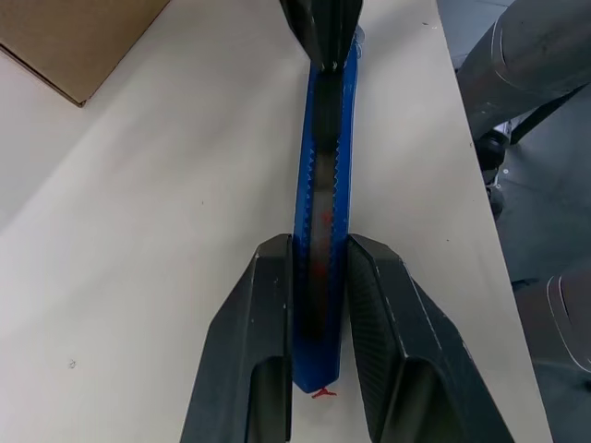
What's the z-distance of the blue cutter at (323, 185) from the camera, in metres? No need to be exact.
Its depth is about 0.10 m.
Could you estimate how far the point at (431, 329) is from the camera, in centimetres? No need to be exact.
Around 6 cm.
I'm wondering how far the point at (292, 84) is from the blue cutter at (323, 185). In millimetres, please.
Roughly 49 mm.
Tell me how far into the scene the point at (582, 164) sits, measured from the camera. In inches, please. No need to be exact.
Roughly 32 in.
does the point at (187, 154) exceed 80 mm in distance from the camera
yes
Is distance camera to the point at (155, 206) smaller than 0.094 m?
no
